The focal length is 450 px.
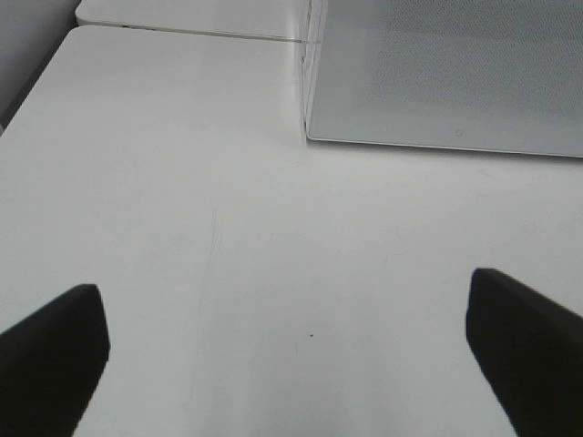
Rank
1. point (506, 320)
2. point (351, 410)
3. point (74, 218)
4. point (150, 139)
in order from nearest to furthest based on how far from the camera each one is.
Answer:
point (506, 320) < point (351, 410) < point (74, 218) < point (150, 139)

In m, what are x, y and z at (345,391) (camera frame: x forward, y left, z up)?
(0.326, -0.040, -0.139)

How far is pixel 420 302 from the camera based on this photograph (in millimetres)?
373

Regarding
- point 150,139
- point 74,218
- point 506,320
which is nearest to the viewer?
point 506,320

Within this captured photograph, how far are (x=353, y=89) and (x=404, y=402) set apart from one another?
264 millimetres

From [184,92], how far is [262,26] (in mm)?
186

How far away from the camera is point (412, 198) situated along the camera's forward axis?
17.55 inches

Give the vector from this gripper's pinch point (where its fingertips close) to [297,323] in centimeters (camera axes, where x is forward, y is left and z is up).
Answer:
(23.7, -0.6, -6.8)

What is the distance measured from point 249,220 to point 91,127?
0.222 metres

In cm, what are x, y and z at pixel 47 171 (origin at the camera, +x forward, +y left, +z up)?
(45.5, 24.3, 2.7)

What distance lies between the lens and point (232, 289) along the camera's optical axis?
37.6 cm

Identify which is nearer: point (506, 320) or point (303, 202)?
point (506, 320)

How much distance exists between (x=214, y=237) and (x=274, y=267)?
0.209 feet

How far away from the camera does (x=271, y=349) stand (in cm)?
34.4

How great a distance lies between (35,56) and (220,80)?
0.257 meters

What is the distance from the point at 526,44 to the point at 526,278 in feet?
0.648

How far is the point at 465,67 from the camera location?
0.398 metres

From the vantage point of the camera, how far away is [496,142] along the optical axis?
0.466 meters

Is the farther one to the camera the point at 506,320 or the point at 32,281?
the point at 32,281

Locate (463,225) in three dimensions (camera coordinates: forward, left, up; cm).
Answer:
(42.5, -16.3, -2.5)

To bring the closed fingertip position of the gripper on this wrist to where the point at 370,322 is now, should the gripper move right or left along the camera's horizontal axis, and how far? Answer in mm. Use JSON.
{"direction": "right", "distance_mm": 64}

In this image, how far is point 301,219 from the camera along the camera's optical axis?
427 mm

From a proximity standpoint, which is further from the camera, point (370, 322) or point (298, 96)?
point (298, 96)

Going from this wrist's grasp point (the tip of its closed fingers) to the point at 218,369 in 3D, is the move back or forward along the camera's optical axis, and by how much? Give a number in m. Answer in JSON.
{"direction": "forward", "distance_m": 0.212}

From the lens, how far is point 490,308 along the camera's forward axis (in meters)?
0.110

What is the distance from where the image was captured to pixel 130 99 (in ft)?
1.771

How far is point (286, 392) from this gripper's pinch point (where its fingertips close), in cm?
22.9
